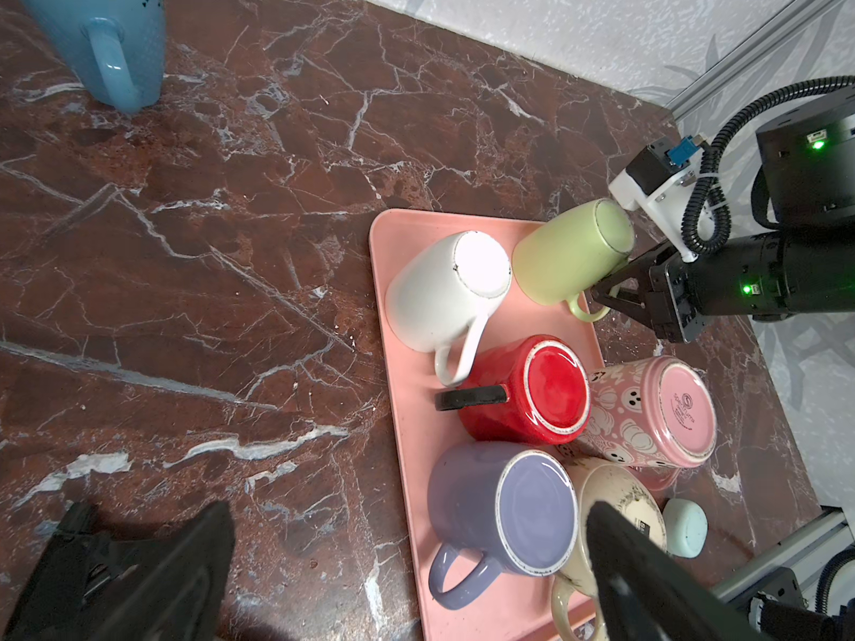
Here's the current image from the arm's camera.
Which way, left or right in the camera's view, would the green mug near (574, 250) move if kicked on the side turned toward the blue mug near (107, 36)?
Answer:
right
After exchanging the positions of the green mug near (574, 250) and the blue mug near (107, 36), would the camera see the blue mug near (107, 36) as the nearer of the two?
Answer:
no
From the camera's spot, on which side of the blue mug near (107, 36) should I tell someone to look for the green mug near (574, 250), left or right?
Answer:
right
